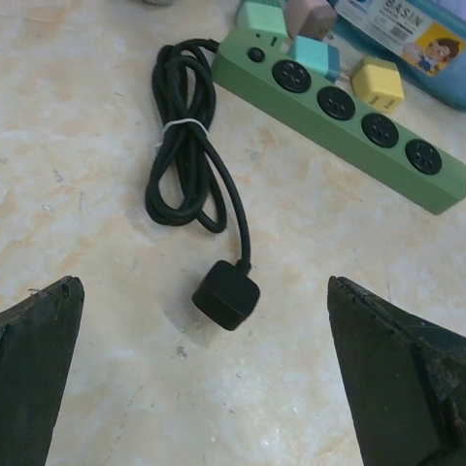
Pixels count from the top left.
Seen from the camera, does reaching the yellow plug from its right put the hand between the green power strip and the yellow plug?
No.
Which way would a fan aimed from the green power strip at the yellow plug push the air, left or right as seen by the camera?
Right.
